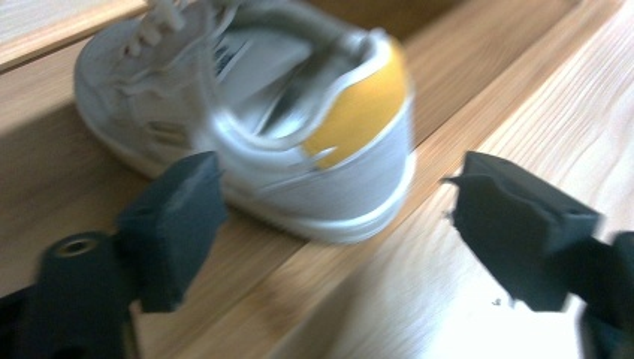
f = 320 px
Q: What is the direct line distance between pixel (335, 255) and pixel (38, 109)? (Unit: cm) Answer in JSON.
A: {"estimate_cm": 17.8}
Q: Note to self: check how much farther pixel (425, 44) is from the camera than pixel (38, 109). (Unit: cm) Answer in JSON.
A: {"estimate_cm": 3.7}
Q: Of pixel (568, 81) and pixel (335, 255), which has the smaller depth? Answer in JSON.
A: {"estimate": "pixel (335, 255)"}
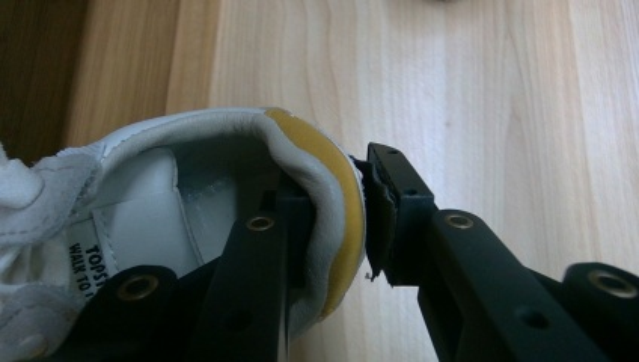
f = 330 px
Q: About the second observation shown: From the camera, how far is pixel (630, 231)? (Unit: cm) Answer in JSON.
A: {"estimate_cm": 17.2}
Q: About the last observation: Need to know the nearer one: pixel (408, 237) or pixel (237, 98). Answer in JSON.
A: {"estimate": "pixel (408, 237)"}
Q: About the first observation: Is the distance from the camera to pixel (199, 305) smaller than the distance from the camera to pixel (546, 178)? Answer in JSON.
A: {"estimate": true}
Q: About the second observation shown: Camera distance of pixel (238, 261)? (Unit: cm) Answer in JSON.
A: {"estimate_cm": 6.5}
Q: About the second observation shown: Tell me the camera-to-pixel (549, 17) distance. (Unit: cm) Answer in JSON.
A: {"estimate_cm": 19.6}
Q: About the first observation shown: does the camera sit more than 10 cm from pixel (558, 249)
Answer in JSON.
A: {"estimate": false}
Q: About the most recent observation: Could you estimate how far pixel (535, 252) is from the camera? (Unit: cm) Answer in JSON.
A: {"estimate_cm": 17.1}
